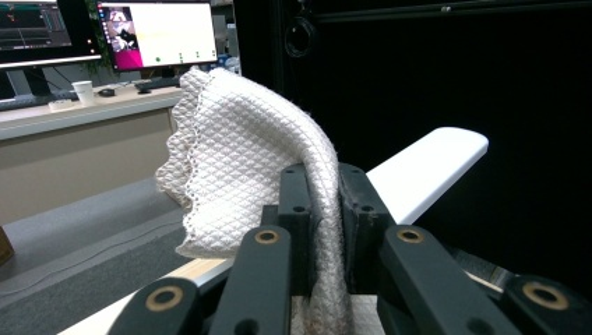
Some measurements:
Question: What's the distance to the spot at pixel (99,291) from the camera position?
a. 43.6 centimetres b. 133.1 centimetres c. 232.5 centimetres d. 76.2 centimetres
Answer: b.

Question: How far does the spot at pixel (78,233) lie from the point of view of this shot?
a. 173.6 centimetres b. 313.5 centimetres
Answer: a.

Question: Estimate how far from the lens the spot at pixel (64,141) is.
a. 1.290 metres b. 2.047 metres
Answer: a.

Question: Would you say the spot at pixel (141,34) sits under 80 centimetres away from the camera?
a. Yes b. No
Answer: b.

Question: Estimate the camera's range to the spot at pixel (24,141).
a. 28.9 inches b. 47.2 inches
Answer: b.

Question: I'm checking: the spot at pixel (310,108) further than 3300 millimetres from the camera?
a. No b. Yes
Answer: a.

